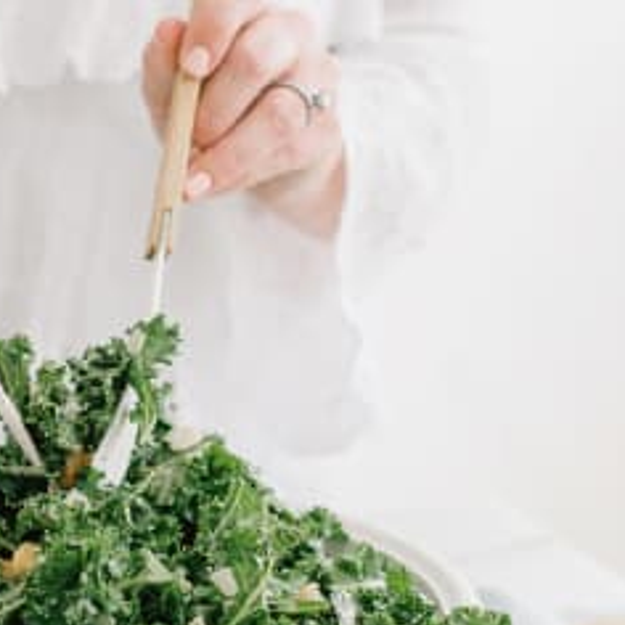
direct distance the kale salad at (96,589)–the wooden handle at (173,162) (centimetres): 24.8
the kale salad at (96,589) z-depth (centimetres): 104.4
